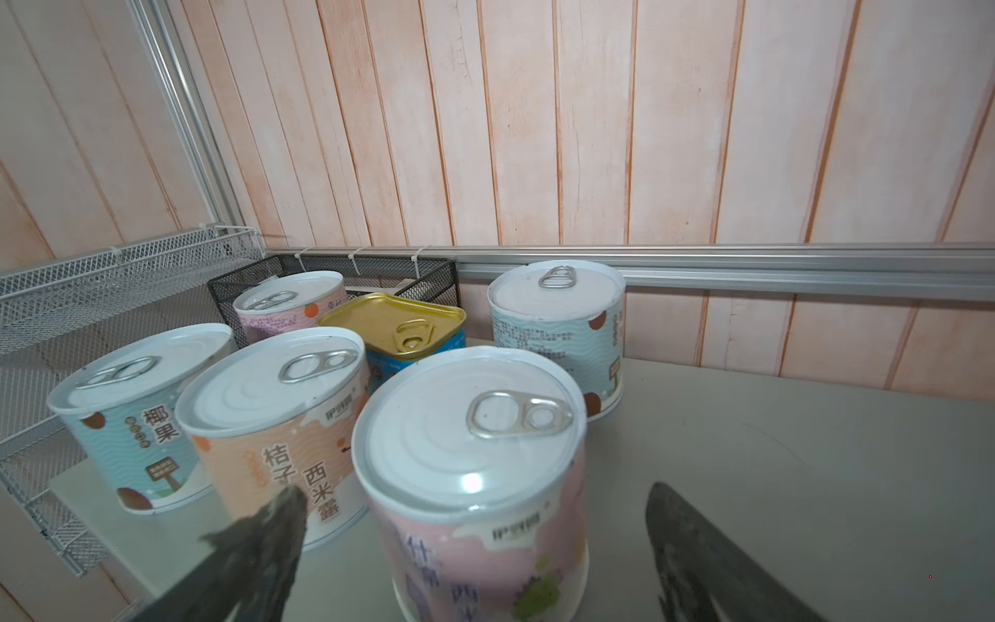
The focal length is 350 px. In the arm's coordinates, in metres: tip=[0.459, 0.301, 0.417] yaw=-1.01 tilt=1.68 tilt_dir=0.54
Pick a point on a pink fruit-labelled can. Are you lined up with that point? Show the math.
Pink fruit-labelled can: pixel (468, 437)
Spot straight below the gripper: (469, 502)
Gap right in the picture ≈ 0.000 m
Gap up in the picture ≈ 0.014 m
Picture right, in the arm's axes = (cos(yaw), sin(yaw)) = (cos(-1.01), sin(-1.01)) = (0.532, -0.847)
Picture up, in the arm's axes = (-sin(yaw), cos(yaw)) = (0.847, 0.532)
Move = gap right × picture right + gap up × picture up = 0.000 × (0.532, -0.847) + 0.014 × (0.847, 0.532) = (0.012, 0.007) m
Target = tip + move = (0.459, 0.301) + (0.012, 0.007) = (0.471, 0.308) m
Length of the move = √(0.012² + 0.007²) = 0.014 m
Lined up (within 0.02 m)? 0.014 < 0.02, so yes
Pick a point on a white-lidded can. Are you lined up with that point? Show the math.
White-lidded can: pixel (557, 314)
Spot straight below the gripper: (469, 502)
Gap right in the picture ≈ 0.045 m
Gap up in the picture ≈ 0.084 m
Picture right, in the arm's axes = (cos(yaw), sin(yaw)) = (cos(-1.01), sin(-1.01)) = (0.532, -0.847)
Picture up, in the arm's axes = (-sin(yaw), cos(yaw)) = (0.847, 0.532)
Move = gap right × picture right + gap up × picture up = 0.045 × (0.532, -0.847) + 0.084 × (0.847, 0.532) = (0.095, 0.007) m
Target = tip + move = (0.459, 0.301) + (0.095, 0.007) = (0.554, 0.308) m
Length of the move = √(0.095² + 0.007²) = 0.095 m
Lined up (within 0.02 m)? 0.095 ≥ 0.02, so no
